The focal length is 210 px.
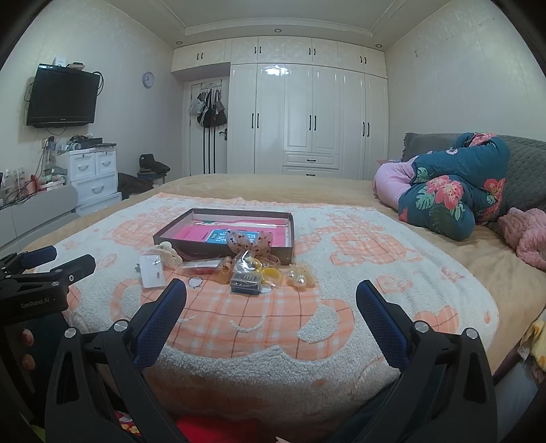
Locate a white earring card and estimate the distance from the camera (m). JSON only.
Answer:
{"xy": [152, 272], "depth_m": 0.304}

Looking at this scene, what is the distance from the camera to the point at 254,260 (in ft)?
1.18

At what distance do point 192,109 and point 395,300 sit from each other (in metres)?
3.81

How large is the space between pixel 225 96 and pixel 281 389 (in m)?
3.69

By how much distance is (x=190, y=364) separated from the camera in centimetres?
19.1

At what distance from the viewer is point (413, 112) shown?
1.88 metres

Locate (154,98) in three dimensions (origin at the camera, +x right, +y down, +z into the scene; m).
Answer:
(-1.642, -1.764, 2.211)

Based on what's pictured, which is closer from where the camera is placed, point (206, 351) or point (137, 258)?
point (206, 351)

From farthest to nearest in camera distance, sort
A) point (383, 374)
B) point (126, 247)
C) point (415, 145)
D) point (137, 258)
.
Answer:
point (415, 145) → point (126, 247) → point (137, 258) → point (383, 374)

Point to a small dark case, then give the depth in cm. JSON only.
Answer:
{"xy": [246, 285], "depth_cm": 30.3}

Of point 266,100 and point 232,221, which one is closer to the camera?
point 232,221

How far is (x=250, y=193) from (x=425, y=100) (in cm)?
233.8

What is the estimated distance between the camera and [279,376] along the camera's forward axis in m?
0.19

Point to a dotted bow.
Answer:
(251, 244)

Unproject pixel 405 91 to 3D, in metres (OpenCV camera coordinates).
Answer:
(1.790, -1.768, 1.943)

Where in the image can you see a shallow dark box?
(225, 235)

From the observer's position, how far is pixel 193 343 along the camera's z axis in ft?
0.69

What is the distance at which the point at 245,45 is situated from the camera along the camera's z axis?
2.27 meters

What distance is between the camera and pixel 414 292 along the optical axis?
277 millimetres

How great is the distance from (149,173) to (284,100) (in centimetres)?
203.4

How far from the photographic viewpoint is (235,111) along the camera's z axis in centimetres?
264.9
